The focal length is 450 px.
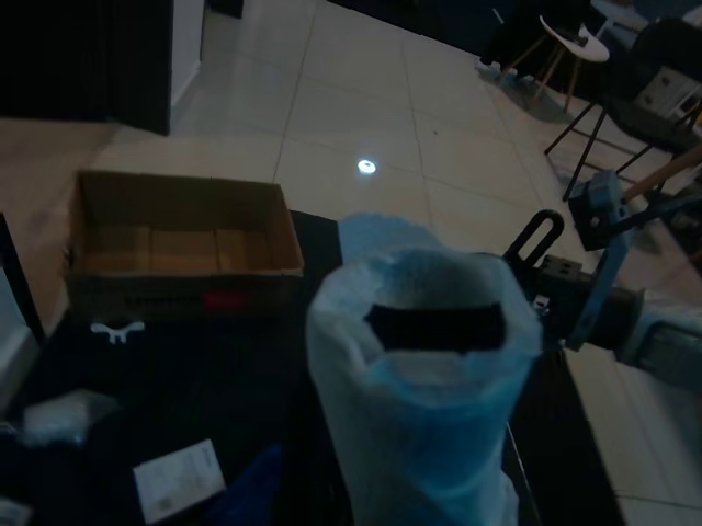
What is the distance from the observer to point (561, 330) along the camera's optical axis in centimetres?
35.2

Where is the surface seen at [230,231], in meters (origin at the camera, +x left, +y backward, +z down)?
(0.323, -1.160, -0.072)

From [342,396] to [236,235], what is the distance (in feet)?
3.617

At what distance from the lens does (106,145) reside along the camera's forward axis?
1362mm

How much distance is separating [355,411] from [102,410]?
0.800 meters

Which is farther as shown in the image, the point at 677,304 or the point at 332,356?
the point at 677,304

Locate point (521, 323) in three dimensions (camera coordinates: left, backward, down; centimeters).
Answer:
(-4.2, -11.1, 1.6)

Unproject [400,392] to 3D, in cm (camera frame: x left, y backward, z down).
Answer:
(-1.0, -9.7, 2.9)

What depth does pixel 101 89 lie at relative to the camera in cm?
136.2

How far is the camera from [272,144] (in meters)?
1.608

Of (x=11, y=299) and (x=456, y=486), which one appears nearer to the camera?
(x=456, y=486)

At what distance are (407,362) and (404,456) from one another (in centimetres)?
2.2

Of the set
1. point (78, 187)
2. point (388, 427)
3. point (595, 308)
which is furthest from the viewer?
point (78, 187)

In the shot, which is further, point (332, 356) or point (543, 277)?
point (543, 277)

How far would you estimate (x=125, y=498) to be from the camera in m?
0.713

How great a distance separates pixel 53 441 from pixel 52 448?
0.023 m

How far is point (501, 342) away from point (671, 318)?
298 millimetres

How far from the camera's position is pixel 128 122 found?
1.456 metres

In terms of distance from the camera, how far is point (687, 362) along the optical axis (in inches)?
12.92

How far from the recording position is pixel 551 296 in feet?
1.138

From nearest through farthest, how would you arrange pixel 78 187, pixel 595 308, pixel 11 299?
1. pixel 595 308
2. pixel 11 299
3. pixel 78 187

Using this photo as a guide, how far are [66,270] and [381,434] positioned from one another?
32.56 inches

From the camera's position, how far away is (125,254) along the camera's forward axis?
102.8cm
